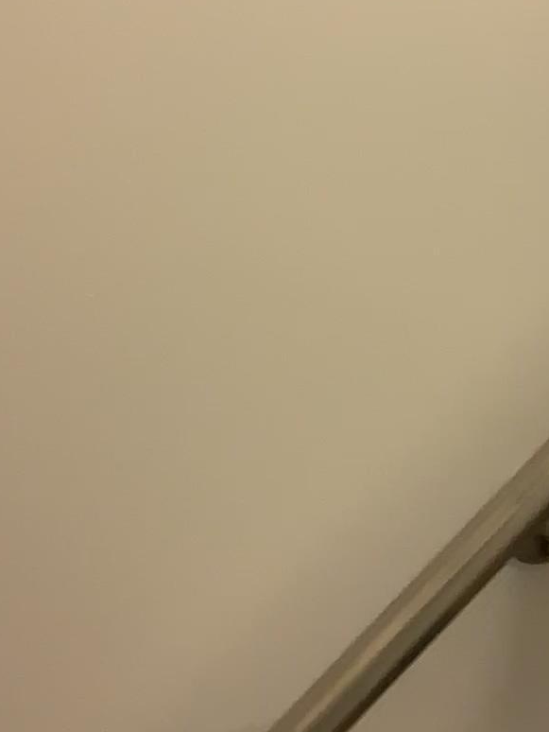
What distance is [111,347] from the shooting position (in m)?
0.87

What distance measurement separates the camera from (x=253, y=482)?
94 cm

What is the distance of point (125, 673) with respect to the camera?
94cm

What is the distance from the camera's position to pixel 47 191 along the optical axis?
2.70 feet

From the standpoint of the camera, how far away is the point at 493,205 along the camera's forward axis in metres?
0.94

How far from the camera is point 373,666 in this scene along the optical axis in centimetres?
91

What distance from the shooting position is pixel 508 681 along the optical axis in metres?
1.08

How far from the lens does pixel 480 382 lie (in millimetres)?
983

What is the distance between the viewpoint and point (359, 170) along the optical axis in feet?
2.93
